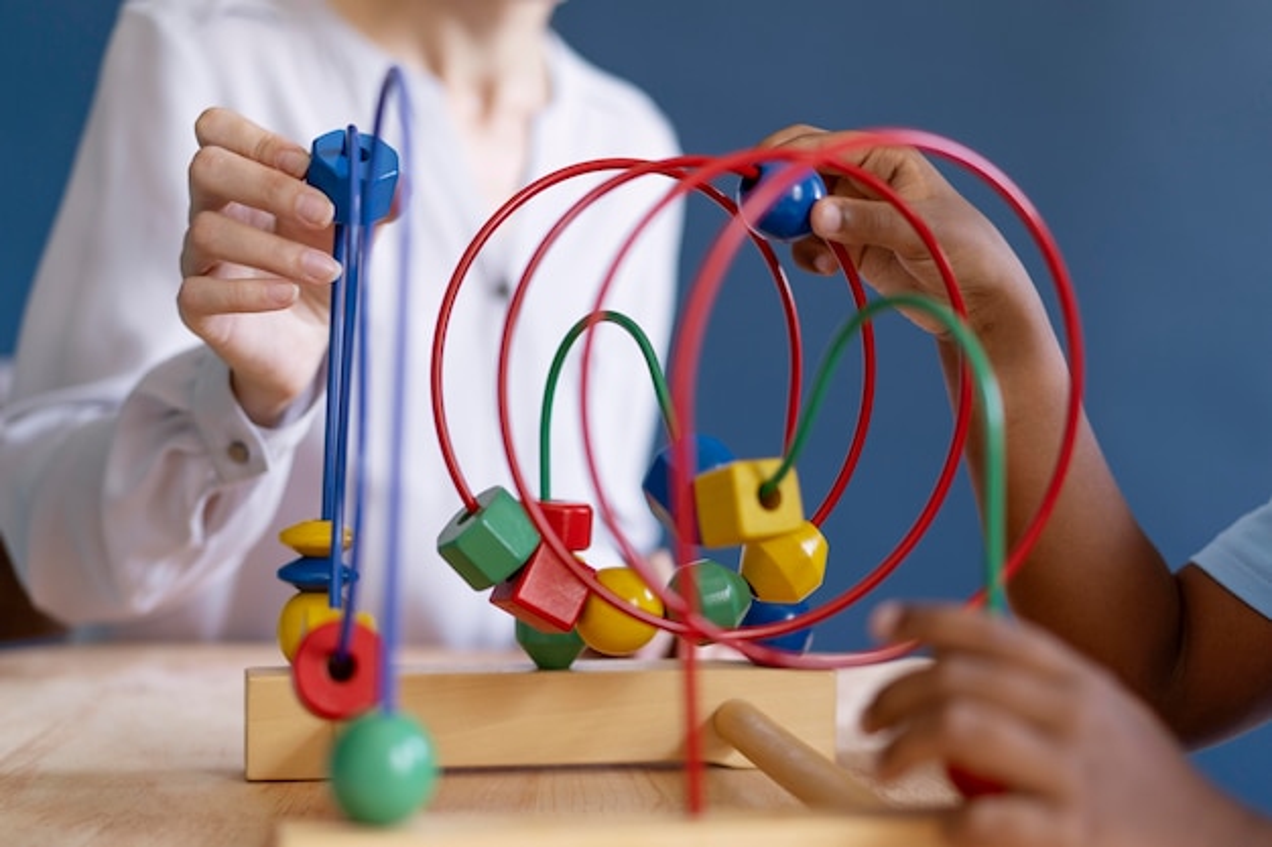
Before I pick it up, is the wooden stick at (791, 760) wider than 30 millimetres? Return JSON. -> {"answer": false}
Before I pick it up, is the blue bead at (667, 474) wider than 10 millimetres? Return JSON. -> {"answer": true}
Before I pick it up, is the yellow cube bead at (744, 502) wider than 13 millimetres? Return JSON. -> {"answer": true}
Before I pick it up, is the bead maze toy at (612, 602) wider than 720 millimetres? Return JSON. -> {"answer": false}
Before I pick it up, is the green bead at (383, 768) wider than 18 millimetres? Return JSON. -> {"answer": true}
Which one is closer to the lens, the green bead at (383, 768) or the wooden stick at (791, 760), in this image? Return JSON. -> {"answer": "green bead"}
